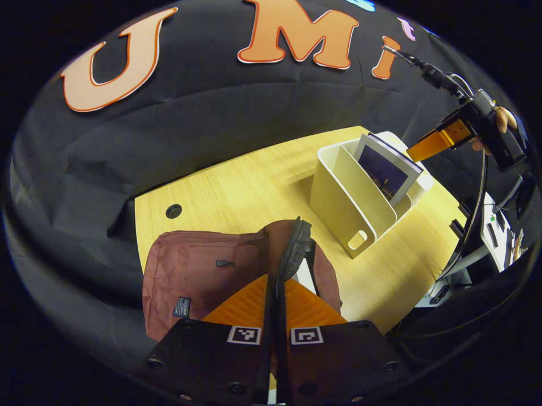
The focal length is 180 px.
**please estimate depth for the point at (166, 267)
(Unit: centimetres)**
29.5

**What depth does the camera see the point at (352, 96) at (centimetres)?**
55.1

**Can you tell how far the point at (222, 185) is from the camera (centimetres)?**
56.4

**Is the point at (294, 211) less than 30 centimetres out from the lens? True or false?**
False

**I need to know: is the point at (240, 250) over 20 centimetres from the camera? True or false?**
True

